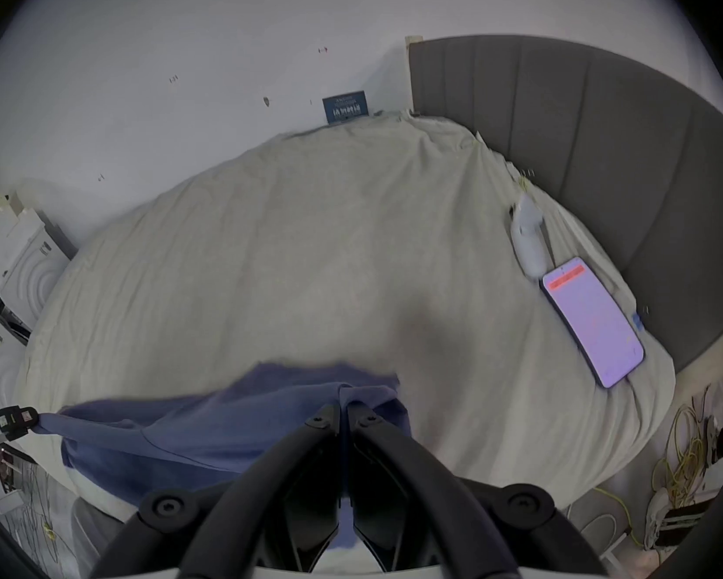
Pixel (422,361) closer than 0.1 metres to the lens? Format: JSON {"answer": false}
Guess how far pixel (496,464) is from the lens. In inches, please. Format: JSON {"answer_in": 6.4}
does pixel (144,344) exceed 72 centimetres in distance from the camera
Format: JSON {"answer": false}
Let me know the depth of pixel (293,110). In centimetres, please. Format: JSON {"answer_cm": 84.0}
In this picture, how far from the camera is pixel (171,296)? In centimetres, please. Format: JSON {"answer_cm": 35.8}
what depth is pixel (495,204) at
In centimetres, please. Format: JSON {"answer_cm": 35.7}
